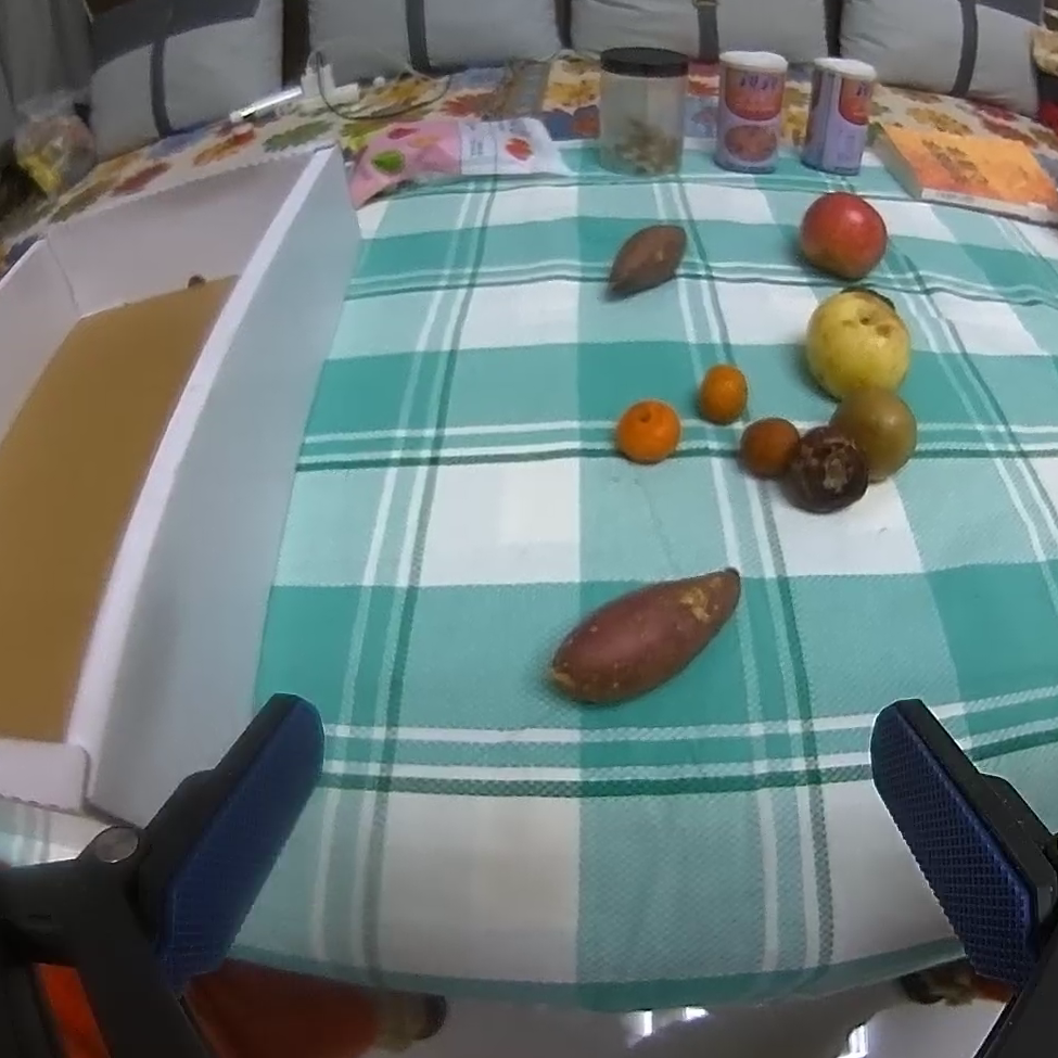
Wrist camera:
Operator: Were the photo reflected across its horizontal midline, where would the dark round fruit at 830,470 end up, right or left?
Robot: right
Operator: If someone denied that the book at 971,169 is farther from the camera than the large sweet potato at 646,636, would they be wrong or right?
Robot: wrong
Operator: Knock the large sweet potato at 646,636 into the brown pear at 879,432: which way does the brown pear at 879,432 go on camera, right or left?
Robot: right
Operator: If the small sweet potato at 648,258 and the book at 971,169 exchange spots in this image, where does the book at 971,169 sit relative to the small sweet potato at 648,258, left or right?
Robot: left
Operator: Sliding a ruler held flat across the picture from its bottom edge upward, which of the small sweet potato at 648,258 or the large sweet potato at 646,636 does the ruler reach first?
Robot: the large sweet potato
Operator: Pushing the large sweet potato at 646,636 away from the brown pear at 879,432: right or left, camera view?
Robot: left
